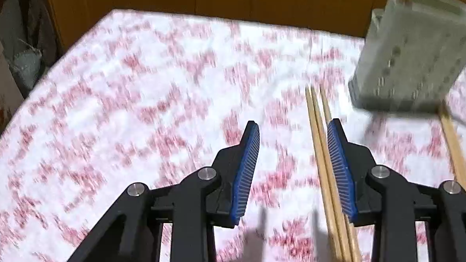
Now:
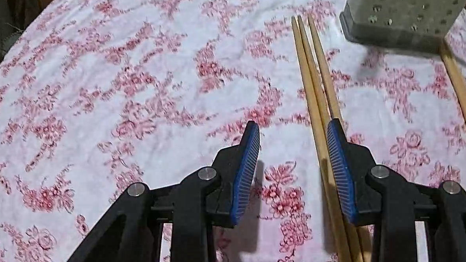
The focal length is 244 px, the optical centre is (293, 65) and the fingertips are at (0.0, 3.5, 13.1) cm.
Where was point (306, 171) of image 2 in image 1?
[316, 224]
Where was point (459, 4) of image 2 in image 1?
[456, 71]
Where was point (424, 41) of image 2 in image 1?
[423, 105]
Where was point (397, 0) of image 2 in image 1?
[400, 74]
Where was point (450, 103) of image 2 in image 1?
[442, 162]
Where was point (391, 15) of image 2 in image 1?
[393, 87]
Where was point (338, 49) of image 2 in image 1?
[345, 118]
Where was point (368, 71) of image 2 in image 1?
[371, 137]
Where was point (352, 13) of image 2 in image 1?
[359, 86]
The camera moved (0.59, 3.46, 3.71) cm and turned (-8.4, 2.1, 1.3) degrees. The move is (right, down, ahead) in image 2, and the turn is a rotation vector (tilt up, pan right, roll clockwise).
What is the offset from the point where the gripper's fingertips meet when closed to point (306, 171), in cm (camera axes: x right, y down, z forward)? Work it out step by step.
In image 1: (316, 224)
Lens distortion: too large to triangulate
Estimated depth ≈ 14.8 cm
Right of the camera ≈ 0.8 cm
Down from the camera ≈ 6.9 cm
Offset = (right, down, depth) - fingertips = (0.8, 6.9, 14.8) - (0.0, 3.5, 13.1) = (0.8, 3.4, 1.7) cm
Between the fingers? no
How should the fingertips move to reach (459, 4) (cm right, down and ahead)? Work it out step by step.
In image 1: (456, 71)
Lens distortion: too large to triangulate
Estimated depth ≈ 21.9 cm
Right of the camera ≈ 18.4 cm
Down from the camera ≈ -6.8 cm
Offset = (right, down, depth) - fingertips = (18.4, -6.8, 21.9) - (0.0, 3.5, 13.1) = (18.4, -10.3, 8.8) cm
Between the fingers? no
